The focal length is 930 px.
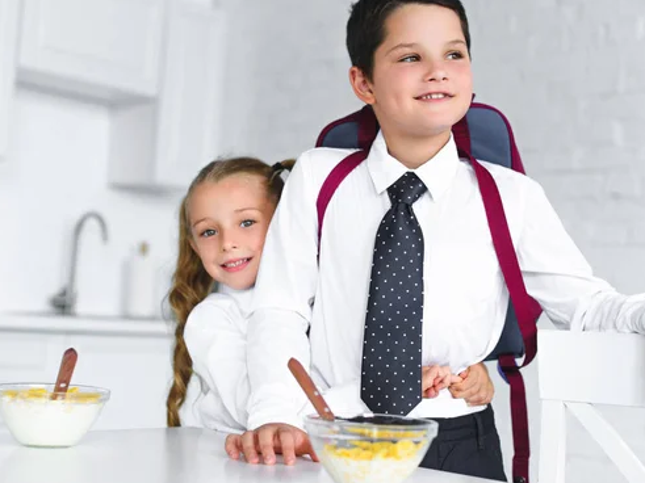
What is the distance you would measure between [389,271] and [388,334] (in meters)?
0.09

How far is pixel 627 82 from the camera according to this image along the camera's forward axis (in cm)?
286

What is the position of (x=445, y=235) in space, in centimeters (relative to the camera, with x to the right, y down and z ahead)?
(18, -1, 136)

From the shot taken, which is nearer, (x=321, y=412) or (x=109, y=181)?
(x=321, y=412)

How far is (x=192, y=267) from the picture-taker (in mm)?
1673

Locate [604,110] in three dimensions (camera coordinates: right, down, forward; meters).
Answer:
(0.89, -0.41, 2.90)

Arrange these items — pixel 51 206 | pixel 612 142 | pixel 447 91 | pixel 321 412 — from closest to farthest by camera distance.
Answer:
pixel 321 412 < pixel 447 91 < pixel 612 142 < pixel 51 206

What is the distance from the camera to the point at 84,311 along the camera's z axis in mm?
3691

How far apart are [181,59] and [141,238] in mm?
765

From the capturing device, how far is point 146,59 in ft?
11.7

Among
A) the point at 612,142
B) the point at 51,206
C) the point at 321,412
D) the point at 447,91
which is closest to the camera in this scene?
the point at 321,412

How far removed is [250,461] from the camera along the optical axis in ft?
3.21

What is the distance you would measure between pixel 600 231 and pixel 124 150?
1912mm

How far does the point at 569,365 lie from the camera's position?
118cm

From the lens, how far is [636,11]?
9.38ft

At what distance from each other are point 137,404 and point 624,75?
1.95 m

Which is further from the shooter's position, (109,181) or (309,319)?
(109,181)

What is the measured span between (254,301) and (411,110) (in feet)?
1.16

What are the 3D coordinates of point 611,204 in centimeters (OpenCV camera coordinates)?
(90, -12, 286)

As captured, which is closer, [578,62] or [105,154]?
[578,62]

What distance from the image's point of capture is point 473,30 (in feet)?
10.8

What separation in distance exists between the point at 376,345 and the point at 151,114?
8.29 feet

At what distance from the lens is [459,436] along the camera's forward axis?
4.52ft
